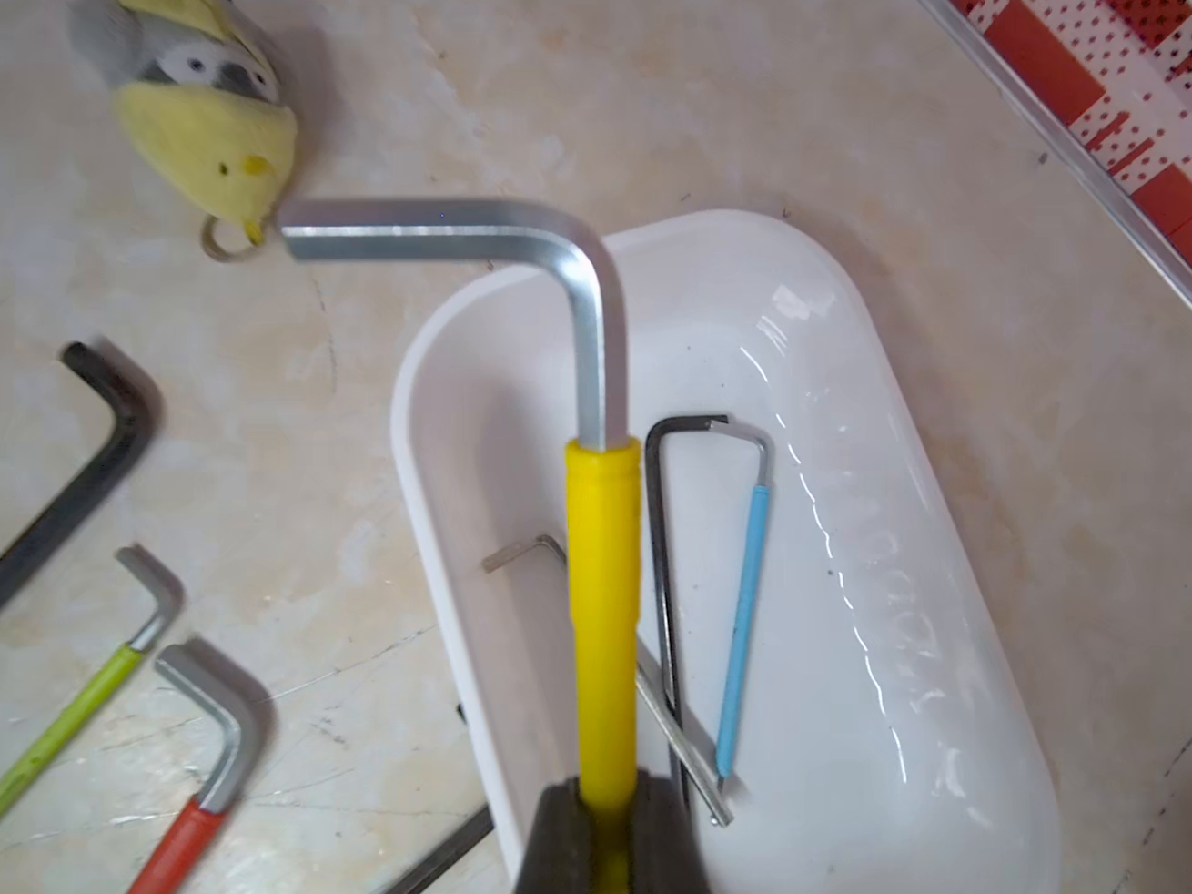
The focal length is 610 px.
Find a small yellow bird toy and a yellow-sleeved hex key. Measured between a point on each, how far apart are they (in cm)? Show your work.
Small yellow bird toy: at (206, 125), depth ≈ 22.3 cm
Yellow-sleeved hex key: at (602, 561), depth ≈ 7.5 cm
Offset in the image plane ≈ 19.5 cm
Depth offset = 22.3 − 7.5 = 14.8 cm
Distance = √(offset in the image plane² + depth offset²) = √(19.5² + 14.8²) = 24.5 cm
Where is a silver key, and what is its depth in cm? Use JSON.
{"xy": [679, 741], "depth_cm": 24.4}
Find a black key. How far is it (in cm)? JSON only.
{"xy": [659, 561], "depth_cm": 25.6}
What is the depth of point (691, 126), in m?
0.30
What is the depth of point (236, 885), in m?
0.23
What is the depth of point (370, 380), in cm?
26.1
